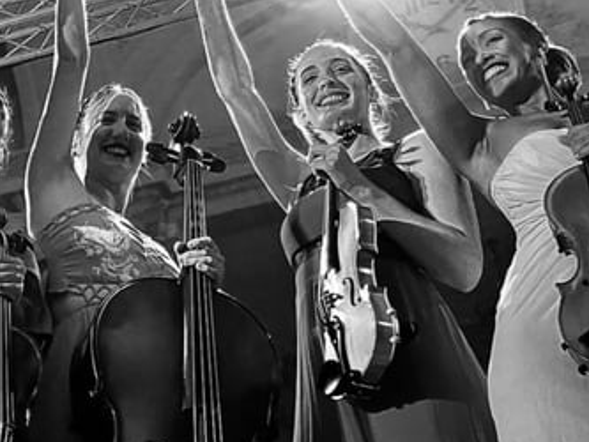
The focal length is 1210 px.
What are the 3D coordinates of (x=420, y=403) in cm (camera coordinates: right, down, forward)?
(20, 30, 200)

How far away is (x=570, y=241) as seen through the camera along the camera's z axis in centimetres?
186

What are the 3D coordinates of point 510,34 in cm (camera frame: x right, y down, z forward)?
(43, -37, 243)

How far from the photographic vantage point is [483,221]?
16.7ft

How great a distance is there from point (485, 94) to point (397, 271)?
441mm

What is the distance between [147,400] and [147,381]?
40 millimetres

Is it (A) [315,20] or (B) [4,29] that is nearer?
(B) [4,29]

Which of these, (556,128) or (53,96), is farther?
(53,96)

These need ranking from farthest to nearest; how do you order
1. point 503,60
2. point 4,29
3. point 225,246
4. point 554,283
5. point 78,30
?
point 225,246 > point 4,29 > point 78,30 > point 503,60 > point 554,283

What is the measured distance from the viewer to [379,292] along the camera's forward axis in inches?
77.5

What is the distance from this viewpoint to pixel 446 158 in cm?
237

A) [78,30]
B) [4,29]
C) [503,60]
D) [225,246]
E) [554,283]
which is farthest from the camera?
[225,246]

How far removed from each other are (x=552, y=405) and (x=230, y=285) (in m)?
3.88

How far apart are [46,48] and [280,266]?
5.06 feet

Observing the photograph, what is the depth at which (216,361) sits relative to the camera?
7.20 ft

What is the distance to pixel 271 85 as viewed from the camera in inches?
251

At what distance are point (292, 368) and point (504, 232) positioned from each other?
3.41 ft

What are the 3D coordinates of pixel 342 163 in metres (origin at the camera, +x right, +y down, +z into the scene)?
(0.09, -0.11, 2.26)

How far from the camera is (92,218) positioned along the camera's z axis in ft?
8.51

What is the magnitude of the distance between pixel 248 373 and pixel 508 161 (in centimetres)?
61

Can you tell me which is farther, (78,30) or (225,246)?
(225,246)

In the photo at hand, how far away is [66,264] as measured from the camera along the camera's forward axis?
248 cm

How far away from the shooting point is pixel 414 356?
2061mm
